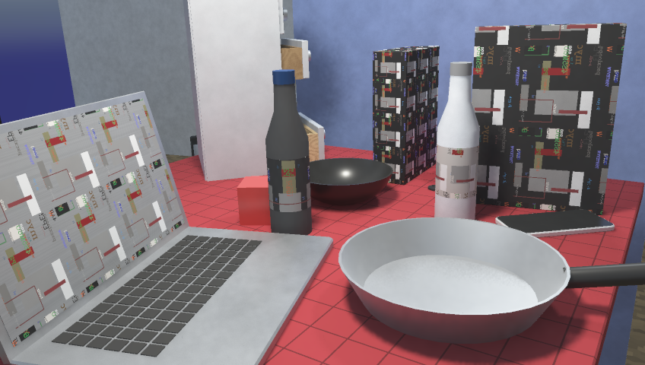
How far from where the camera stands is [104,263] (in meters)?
0.607

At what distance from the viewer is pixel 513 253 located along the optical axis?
25.02 inches

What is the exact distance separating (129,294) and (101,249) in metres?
0.065

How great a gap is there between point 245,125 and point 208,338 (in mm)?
592

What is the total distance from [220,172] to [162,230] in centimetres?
33.7

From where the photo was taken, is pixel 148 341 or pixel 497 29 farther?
pixel 497 29

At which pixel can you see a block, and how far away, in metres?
[253, 201], 0.798 metres

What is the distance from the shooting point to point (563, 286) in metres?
0.509

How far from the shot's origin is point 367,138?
147.3 cm

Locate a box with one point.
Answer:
[546,113]

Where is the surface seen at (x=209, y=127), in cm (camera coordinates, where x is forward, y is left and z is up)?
(101.6, 21.4, 10.5)

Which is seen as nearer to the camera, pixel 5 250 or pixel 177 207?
pixel 5 250

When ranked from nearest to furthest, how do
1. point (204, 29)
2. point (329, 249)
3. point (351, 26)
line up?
point (329, 249), point (204, 29), point (351, 26)

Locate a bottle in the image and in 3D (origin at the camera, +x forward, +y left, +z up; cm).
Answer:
(287, 161), at (72.2, 4.7, 2.8)

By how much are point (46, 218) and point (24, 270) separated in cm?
5.8

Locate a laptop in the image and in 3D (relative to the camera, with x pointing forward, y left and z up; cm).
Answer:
(129, 252), at (65.0, 23.4, -8.5)

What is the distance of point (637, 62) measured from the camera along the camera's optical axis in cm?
108.0

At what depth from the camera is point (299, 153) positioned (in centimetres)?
72.5

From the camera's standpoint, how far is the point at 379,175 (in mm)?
940

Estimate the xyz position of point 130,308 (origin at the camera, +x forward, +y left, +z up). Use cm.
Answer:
(55.8, 20.0, -13.1)

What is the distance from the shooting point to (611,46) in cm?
73.7
